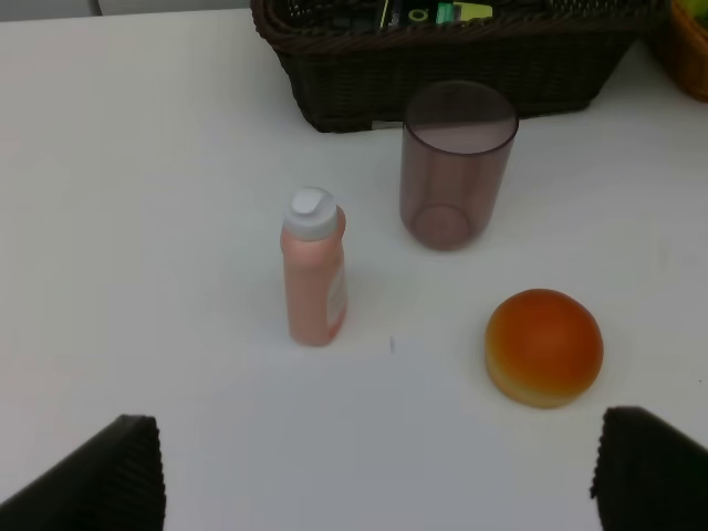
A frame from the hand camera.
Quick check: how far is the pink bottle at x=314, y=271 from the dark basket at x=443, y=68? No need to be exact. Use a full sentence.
A straight line from the pink bottle at x=314, y=271 to the dark basket at x=443, y=68 would be 21 centimeters long.
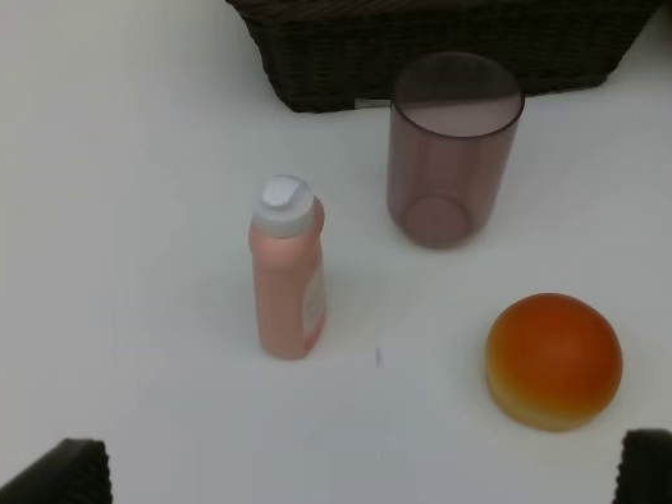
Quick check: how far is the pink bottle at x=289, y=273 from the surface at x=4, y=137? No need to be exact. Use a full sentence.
A straight line from the pink bottle at x=289, y=273 to the surface at x=4, y=137 would be 26 centimeters long.
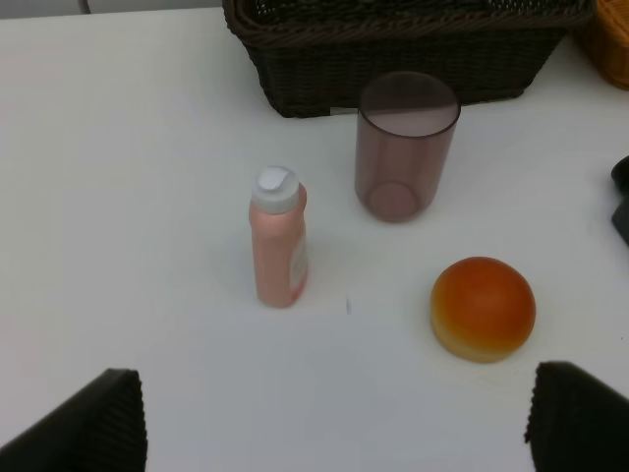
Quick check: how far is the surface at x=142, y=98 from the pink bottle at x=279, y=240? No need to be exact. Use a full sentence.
A straight line from the surface at x=142, y=98 to the pink bottle at x=279, y=240 would be 27 centimeters long.
